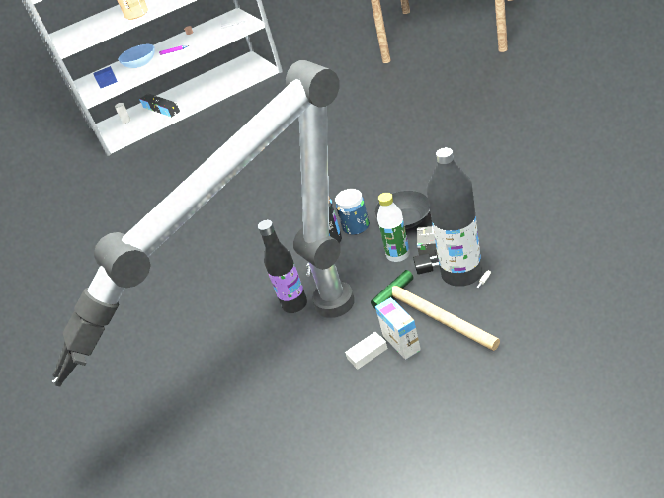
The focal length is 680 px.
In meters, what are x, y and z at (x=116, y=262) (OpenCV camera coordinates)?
(-0.336, 0.021, 1.048)

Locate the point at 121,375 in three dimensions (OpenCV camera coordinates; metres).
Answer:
(-0.460, 0.277, 1.468)

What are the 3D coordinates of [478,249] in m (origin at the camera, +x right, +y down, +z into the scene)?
(0.303, 0.001, 1.407)

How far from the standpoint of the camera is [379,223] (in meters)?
1.486

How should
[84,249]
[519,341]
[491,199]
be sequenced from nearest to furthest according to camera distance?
[519,341]
[491,199]
[84,249]

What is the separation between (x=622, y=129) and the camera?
5.628 feet

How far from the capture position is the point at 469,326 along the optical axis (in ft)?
4.329

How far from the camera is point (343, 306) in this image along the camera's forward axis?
143.7 cm

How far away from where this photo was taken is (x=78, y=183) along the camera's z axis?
7.073 ft

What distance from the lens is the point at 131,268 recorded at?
107.0 centimetres

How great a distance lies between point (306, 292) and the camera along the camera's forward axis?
1.532m

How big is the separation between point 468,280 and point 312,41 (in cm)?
146.0

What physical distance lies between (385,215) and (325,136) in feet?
0.952

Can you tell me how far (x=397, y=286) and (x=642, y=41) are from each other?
1170mm

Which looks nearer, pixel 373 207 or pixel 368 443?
pixel 368 443

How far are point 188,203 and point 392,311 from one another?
1.478ft

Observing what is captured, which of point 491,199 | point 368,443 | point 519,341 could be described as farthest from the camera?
point 491,199

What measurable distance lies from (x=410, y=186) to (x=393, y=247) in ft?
0.932

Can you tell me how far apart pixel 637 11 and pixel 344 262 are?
1339mm

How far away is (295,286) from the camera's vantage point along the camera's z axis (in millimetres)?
1453

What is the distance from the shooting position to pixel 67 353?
1.101 metres

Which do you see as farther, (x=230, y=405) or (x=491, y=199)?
(x=491, y=199)
